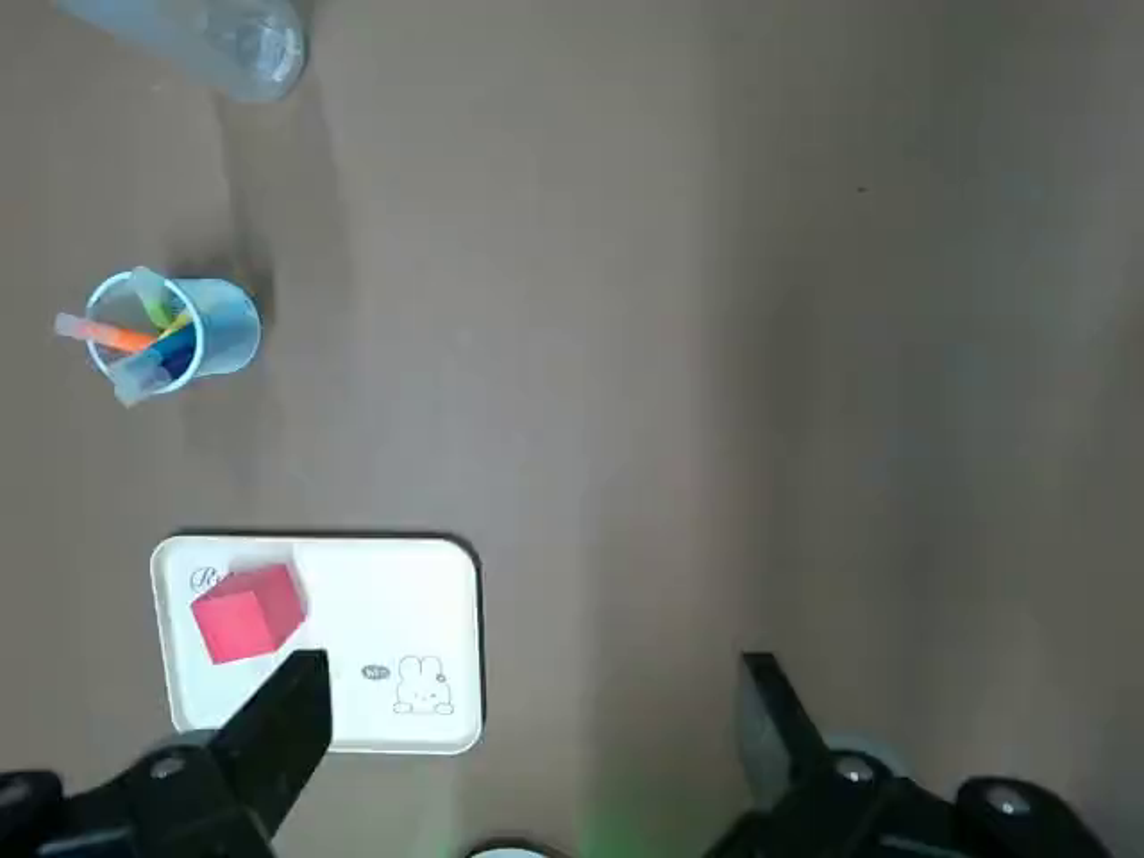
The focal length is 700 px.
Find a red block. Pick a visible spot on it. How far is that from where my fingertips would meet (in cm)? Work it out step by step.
Where the fingertips would meet: at (538, 664), depth ~ 15.6 cm
Red block: at (247, 615), depth ~ 59.0 cm
Ahead = object depth - fingertip depth = 59.0 - 15.6 = 43.4 cm
Right of the fingertips ~ -27.2 cm
Down from the fingertips ~ 10.1 cm
Straight-line distance = sqrt(ahead**2 + right**2 + down**2) = sqrt(43.4**2 + (-27.2)**2 + 10.1**2) = 52.2 cm
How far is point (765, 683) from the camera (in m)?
0.125
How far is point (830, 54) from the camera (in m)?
0.537
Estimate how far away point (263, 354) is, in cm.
60.5
